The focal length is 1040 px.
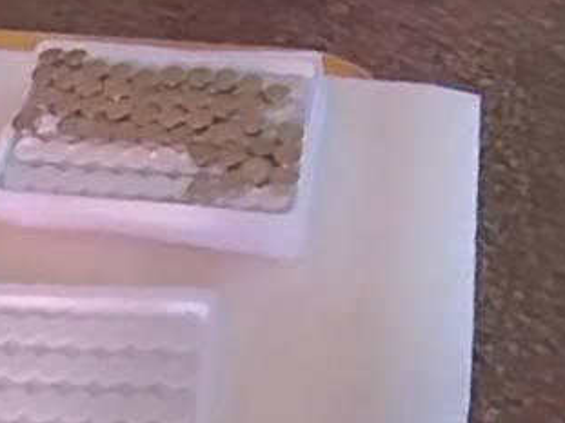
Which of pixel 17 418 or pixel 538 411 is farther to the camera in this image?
pixel 538 411

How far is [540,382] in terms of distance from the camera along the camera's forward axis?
47.28 inches

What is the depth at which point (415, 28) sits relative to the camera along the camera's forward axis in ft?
5.298

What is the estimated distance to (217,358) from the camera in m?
0.380

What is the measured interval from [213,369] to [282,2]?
1319 mm

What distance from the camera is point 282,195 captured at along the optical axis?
403mm

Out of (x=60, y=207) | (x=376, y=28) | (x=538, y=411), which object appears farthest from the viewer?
(x=376, y=28)

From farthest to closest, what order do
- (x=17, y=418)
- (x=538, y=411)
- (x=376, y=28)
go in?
(x=376, y=28)
(x=538, y=411)
(x=17, y=418)

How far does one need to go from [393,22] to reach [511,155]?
1.016 ft

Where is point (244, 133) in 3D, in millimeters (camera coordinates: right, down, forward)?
(-16, -32, 422)

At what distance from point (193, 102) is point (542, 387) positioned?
861mm

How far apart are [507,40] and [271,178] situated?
125.4 cm

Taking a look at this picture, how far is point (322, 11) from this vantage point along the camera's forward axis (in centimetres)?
163.5

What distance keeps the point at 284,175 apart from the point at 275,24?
1.232 meters

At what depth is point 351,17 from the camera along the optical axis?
163.1cm

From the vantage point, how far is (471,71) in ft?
5.057

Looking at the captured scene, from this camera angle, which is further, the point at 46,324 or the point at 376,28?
the point at 376,28

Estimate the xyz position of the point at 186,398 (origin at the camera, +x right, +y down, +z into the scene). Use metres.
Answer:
(-0.034, 0.065, 0.368)

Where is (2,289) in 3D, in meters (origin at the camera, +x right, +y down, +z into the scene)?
(-0.108, 0.030, 0.394)

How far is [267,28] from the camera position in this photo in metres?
1.613

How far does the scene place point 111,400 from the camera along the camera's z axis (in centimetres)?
36.8

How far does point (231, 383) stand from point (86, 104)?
13.8 centimetres
